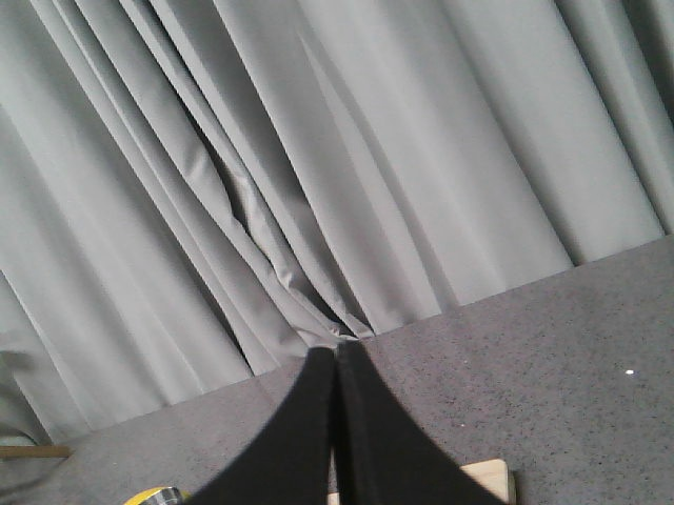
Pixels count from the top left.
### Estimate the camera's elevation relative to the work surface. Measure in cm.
It's 30.0 centimeters up.

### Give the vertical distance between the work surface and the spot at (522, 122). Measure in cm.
It's 19.9 centimeters up.

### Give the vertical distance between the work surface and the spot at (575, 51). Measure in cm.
It's 25.1 centimeters up.

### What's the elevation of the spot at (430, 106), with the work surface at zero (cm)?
Its height is 26.8 centimeters.

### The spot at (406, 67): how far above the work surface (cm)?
Its height is 32.5 centimeters.

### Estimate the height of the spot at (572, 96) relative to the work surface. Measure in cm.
It's 20.6 centimeters up.

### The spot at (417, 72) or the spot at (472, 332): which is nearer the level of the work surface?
The spot at (472, 332) is lower.

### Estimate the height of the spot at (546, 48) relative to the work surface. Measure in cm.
Its height is 26.8 centimeters.

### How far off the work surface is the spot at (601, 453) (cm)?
Its height is 0.0 centimeters.

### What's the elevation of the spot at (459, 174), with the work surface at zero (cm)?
Its height is 17.3 centimeters.

